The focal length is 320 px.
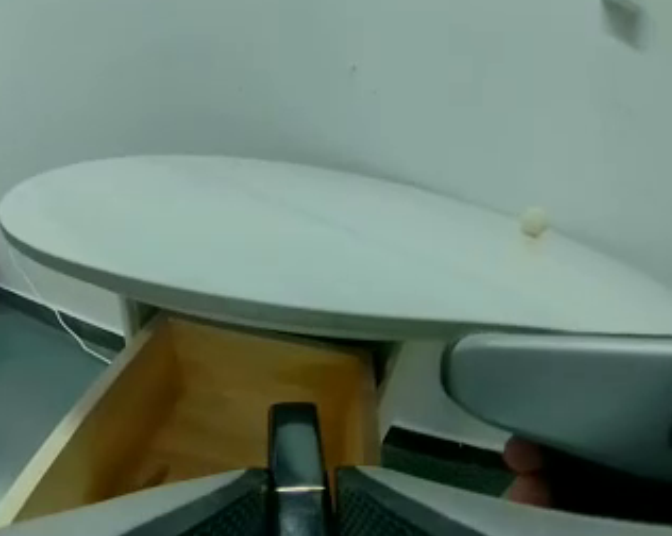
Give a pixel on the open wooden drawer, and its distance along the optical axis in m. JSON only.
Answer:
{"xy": [139, 411], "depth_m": 0.257}

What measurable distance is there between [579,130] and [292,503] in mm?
828

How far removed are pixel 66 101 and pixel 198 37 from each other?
0.47 meters

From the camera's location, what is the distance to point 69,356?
0.97 metres

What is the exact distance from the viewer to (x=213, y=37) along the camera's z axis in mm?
639

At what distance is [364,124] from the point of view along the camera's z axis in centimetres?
66.7

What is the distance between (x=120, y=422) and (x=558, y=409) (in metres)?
0.31

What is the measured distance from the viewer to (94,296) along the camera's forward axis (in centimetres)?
96.4

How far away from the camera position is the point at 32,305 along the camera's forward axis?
1.02 metres

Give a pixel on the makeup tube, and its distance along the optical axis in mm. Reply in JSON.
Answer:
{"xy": [303, 513], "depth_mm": 93}

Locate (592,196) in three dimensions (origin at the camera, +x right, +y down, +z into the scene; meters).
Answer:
(0.574, -0.174, 0.631)

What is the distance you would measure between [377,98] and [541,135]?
35.1 cm

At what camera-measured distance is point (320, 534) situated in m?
0.09

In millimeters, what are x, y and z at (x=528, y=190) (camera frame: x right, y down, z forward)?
(417, -176, 654)

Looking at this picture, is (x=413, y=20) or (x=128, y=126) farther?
(x=128, y=126)

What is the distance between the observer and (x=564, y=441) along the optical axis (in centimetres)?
6.6

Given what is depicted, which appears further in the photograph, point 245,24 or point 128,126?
point 128,126

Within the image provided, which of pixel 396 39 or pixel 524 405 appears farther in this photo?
pixel 396 39

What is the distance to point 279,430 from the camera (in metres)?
0.12
